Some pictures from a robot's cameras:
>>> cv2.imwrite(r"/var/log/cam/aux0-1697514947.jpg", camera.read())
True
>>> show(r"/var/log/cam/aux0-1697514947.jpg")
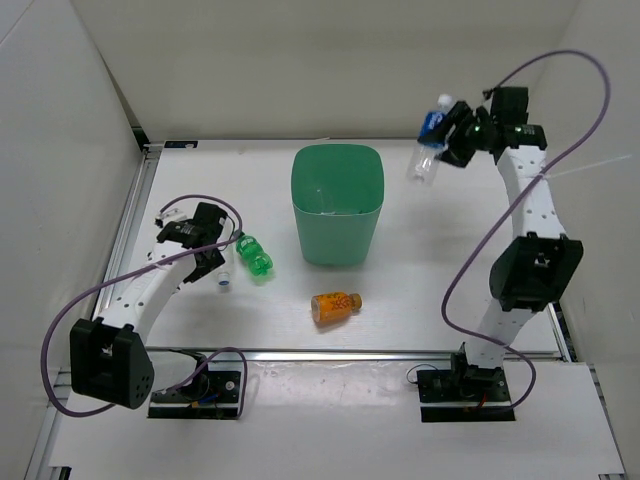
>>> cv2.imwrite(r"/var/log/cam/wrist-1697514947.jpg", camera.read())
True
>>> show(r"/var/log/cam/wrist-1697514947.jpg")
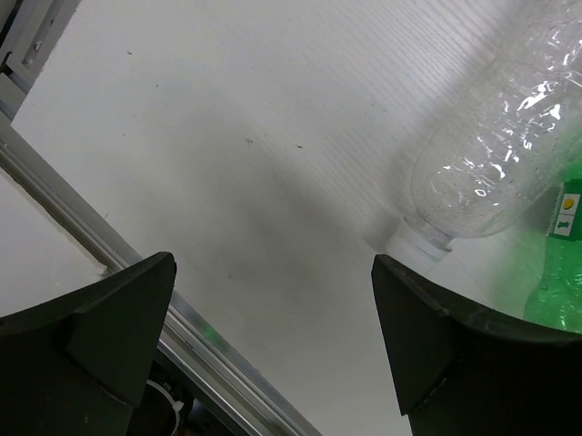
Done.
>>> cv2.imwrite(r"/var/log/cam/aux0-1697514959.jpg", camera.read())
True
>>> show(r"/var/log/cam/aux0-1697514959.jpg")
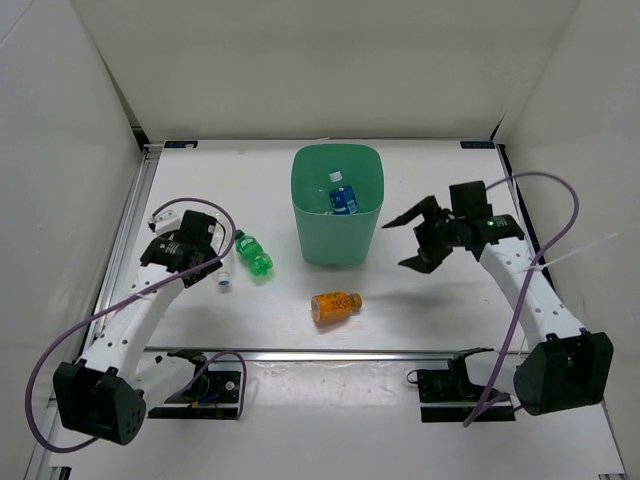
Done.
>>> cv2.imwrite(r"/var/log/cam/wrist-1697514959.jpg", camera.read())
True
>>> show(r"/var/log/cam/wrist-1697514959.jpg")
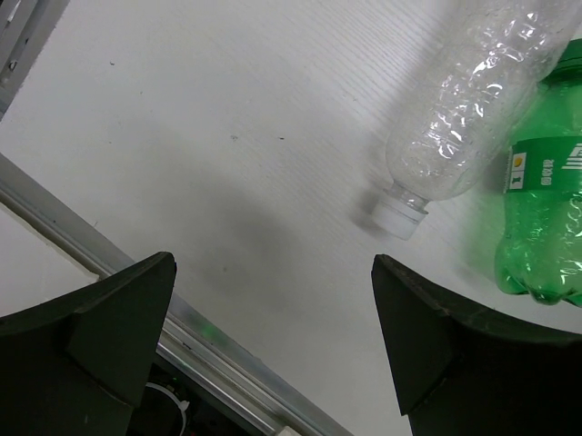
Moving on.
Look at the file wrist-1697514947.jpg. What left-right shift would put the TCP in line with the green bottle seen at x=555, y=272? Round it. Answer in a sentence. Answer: The lateral move that lines the hand up with the green bottle seen at x=555, y=272 is 0.15 metres to the right.
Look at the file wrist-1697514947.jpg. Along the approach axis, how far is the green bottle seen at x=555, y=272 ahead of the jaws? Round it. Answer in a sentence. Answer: The forward offset of the green bottle seen at x=555, y=272 from the gripper's fingertips along the tool axis is 0.02 metres.
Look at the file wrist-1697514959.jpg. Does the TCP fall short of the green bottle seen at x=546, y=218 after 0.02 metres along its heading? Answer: yes
